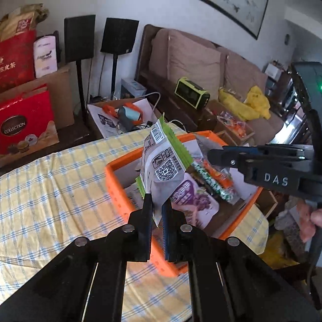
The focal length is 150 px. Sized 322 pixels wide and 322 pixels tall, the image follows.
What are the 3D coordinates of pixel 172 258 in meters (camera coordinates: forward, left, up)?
(0.068, -0.006, -0.050)

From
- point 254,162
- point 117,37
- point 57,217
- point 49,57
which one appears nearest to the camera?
point 254,162

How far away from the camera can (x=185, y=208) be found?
22.6 centimetres

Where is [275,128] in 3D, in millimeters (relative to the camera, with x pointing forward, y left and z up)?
(1332, -1279, 355)

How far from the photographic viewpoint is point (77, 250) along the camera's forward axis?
2.33 inches

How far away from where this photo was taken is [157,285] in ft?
0.56

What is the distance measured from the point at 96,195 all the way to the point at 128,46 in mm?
831

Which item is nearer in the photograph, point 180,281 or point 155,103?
point 180,281

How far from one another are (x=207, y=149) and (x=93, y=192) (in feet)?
0.68

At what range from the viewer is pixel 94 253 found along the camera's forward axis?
0.213ft

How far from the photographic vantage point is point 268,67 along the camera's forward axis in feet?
5.79

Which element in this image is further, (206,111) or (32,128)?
(206,111)

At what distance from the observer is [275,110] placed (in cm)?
171.6

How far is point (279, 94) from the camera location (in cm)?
197.0

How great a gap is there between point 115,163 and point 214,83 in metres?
1.08

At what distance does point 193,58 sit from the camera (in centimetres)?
80.4

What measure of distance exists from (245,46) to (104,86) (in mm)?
1745
